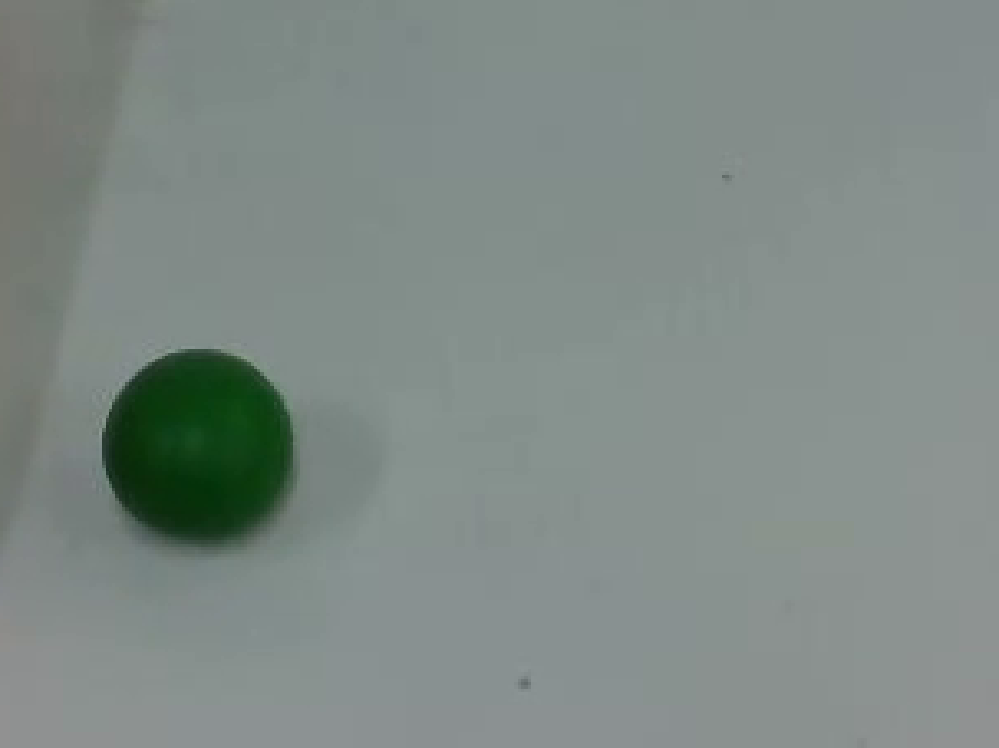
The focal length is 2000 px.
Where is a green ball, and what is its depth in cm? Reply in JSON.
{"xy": [192, 433], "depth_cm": 44.9}
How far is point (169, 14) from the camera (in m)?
0.599
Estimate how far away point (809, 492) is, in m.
0.478
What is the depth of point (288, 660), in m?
0.451
